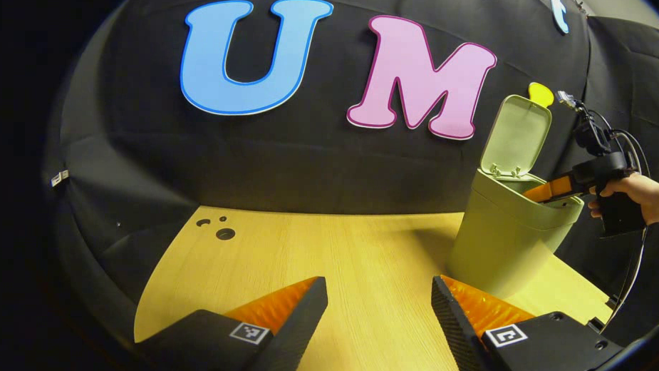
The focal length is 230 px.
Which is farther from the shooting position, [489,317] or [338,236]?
[338,236]

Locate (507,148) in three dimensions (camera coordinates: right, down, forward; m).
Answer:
(0.383, -0.093, 0.379)

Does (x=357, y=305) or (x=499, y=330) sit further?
(x=357, y=305)

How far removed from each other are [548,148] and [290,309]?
39.29 inches

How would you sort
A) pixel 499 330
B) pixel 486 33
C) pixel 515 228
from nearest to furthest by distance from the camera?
1. pixel 499 330
2. pixel 515 228
3. pixel 486 33

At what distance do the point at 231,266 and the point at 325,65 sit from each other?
53.1 centimetres

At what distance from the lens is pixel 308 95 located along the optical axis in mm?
466

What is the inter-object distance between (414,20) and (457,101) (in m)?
0.262

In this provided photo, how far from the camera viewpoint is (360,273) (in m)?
0.458

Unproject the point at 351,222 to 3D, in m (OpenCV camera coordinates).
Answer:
(0.061, 0.120, 0.649)

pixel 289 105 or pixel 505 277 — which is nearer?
pixel 505 277

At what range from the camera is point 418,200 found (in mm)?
644

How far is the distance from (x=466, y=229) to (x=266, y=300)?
1.455ft

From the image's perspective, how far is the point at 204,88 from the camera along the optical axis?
16.51 inches

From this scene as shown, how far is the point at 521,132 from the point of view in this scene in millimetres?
358

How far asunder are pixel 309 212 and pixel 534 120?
657 mm

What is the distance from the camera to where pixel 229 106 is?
1.492 ft

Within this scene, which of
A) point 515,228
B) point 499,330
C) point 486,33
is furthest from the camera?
point 486,33

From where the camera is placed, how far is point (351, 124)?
1.660ft

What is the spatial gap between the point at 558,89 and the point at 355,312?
1000 mm

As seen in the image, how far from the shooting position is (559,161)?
600 millimetres

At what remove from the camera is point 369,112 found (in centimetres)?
48.9

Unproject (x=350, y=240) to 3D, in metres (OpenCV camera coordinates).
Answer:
(0.051, 0.159, 0.570)
